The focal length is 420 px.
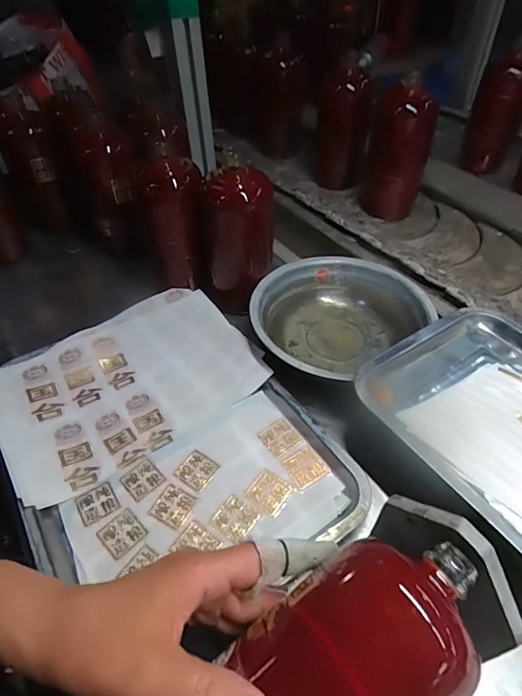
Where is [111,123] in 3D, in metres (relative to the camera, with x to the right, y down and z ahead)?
(-0.218, -0.327, 0.613)

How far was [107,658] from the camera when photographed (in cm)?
19.1

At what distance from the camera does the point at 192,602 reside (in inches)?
8.40

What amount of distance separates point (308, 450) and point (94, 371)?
253mm

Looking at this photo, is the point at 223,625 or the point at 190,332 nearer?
the point at 223,625

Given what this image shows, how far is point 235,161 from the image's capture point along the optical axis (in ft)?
1.513

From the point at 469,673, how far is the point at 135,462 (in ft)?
0.984

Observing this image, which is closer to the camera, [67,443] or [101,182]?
[67,443]

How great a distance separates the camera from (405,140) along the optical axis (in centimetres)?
61.6

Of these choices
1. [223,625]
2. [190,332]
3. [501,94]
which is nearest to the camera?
[223,625]

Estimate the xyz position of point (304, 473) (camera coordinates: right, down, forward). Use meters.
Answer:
(0.040, 0.117, 0.390)

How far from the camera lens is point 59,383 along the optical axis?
0.459 meters

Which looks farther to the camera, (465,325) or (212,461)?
(465,325)

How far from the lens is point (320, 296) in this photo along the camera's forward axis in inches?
22.06

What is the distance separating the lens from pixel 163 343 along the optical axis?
502 mm

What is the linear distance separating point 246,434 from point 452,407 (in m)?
0.196

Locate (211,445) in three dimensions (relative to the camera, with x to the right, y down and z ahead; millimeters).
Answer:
(-49, 96, 411)

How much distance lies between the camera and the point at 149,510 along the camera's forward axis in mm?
365

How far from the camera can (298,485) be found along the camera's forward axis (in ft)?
1.256

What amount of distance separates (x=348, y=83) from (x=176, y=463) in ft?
2.122

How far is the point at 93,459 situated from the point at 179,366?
0.134 meters

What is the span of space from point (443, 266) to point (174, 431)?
0.424 m

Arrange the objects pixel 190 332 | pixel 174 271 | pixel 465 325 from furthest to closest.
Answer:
1. pixel 174 271
2. pixel 190 332
3. pixel 465 325
